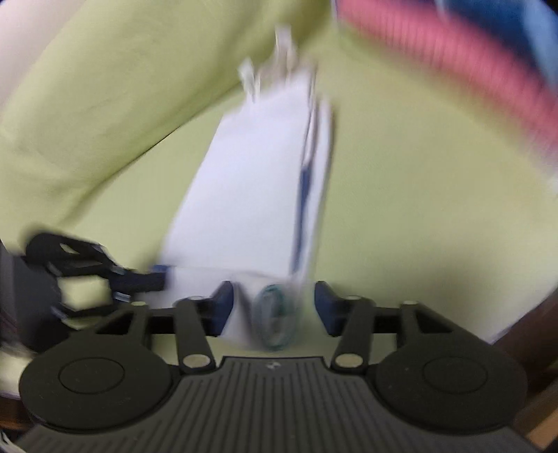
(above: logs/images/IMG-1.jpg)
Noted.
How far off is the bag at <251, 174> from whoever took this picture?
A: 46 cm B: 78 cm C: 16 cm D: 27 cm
D
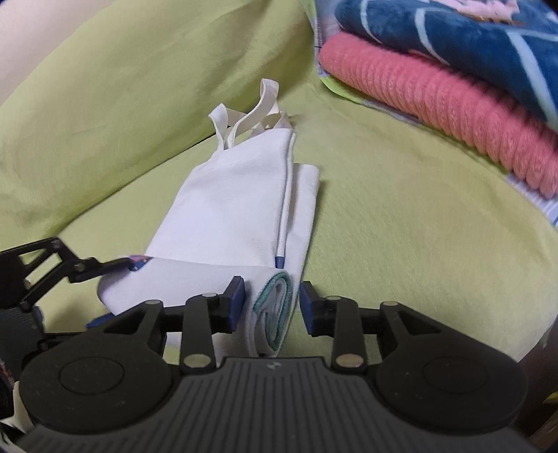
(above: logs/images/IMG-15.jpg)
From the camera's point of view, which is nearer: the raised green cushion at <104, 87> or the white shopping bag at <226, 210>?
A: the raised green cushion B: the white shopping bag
B
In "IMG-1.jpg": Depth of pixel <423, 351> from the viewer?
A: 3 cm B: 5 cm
B
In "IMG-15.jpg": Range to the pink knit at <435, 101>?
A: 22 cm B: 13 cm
A
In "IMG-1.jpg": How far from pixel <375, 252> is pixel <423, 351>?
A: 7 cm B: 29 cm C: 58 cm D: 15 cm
D
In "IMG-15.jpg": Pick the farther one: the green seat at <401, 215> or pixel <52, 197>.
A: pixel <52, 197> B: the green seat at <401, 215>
A
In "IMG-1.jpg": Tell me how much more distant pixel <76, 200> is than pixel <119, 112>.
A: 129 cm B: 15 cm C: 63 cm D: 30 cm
B
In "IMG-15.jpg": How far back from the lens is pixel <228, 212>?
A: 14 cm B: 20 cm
B
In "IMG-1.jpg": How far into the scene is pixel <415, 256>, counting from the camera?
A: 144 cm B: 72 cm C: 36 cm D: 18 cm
D
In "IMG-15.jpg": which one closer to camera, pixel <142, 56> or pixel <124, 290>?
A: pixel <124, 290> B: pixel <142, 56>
A
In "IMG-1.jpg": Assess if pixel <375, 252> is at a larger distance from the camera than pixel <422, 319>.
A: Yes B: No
A
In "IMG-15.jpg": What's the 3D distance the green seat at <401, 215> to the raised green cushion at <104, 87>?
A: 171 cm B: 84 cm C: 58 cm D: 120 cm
C
